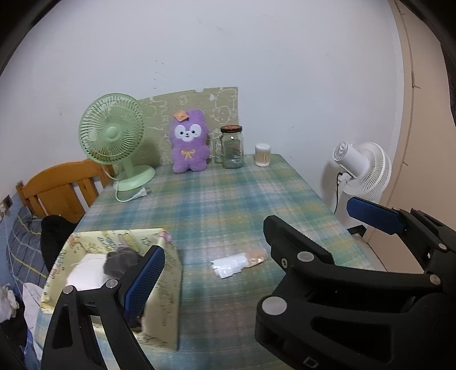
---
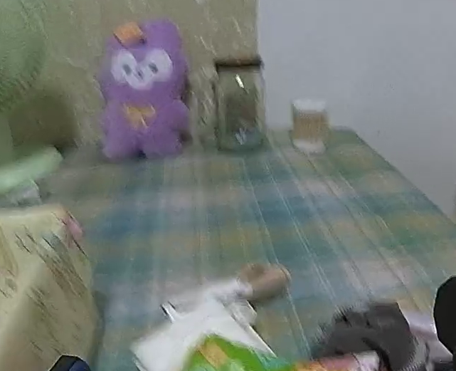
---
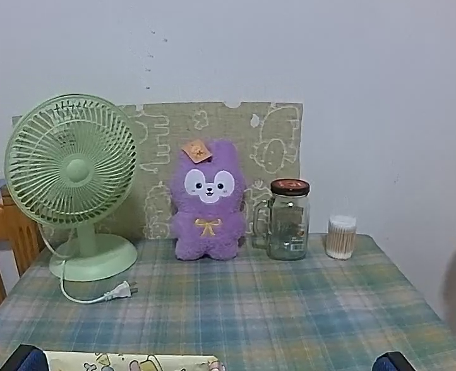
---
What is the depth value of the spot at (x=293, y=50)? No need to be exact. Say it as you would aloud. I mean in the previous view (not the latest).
seventy-three centimetres
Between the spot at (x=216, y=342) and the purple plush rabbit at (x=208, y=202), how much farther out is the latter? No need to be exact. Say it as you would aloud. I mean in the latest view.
twenty-two centimetres
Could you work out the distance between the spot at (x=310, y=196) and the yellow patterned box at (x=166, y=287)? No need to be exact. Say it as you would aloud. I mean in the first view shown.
forty-one centimetres
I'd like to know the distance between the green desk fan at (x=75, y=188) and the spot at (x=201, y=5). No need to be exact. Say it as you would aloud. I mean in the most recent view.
forty-two centimetres
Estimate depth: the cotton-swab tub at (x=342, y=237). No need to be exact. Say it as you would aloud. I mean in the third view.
seventy-one centimetres
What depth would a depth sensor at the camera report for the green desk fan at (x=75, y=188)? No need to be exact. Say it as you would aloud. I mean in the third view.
fifty-six centimetres
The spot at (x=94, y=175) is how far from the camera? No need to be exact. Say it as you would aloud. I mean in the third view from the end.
sixty-one centimetres
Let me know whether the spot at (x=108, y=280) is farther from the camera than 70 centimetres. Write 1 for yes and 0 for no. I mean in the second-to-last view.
0
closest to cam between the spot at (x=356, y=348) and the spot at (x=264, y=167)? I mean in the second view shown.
the spot at (x=356, y=348)
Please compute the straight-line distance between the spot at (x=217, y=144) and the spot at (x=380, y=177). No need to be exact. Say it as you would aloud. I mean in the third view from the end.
sixty-seven centimetres
